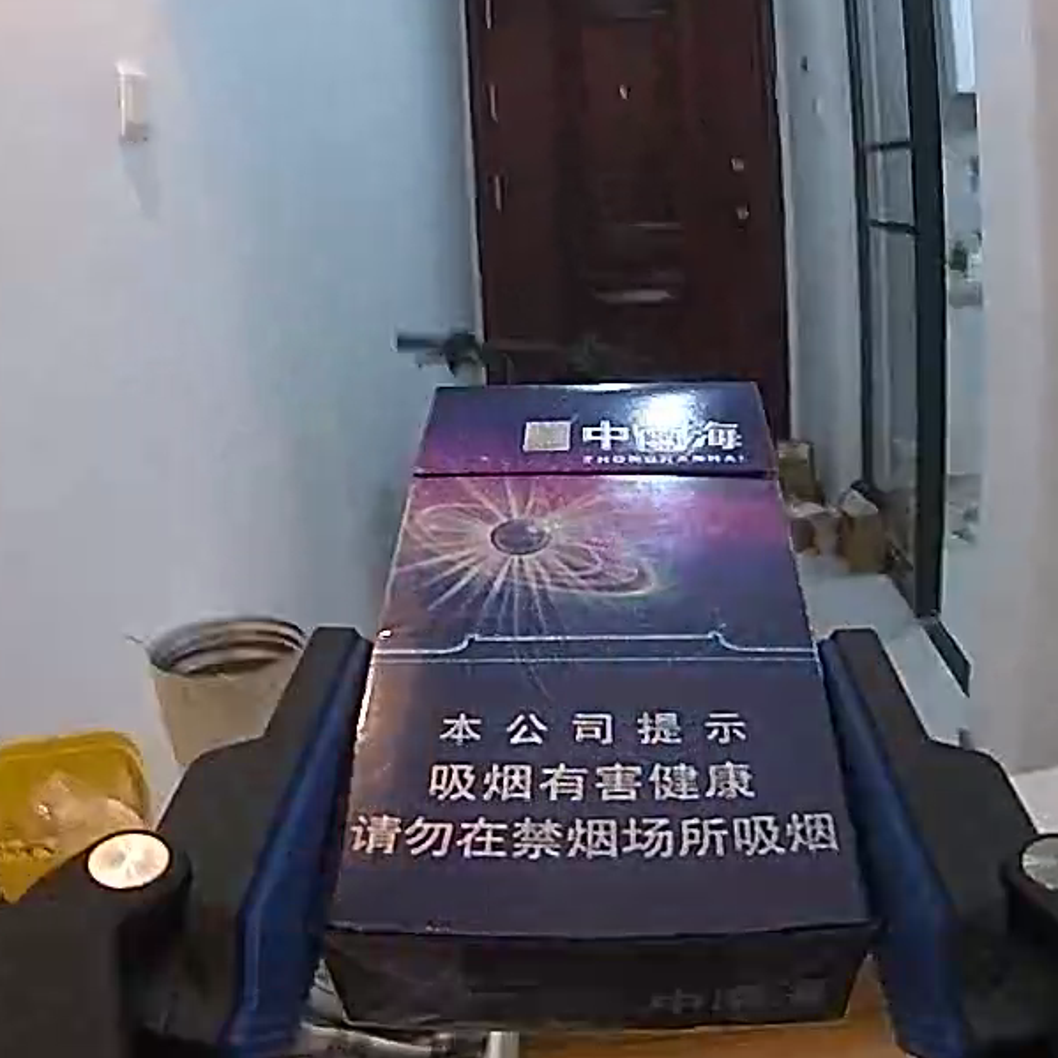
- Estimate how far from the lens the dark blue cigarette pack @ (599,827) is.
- 9.3 cm
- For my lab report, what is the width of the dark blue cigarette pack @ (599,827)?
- 4.7 cm
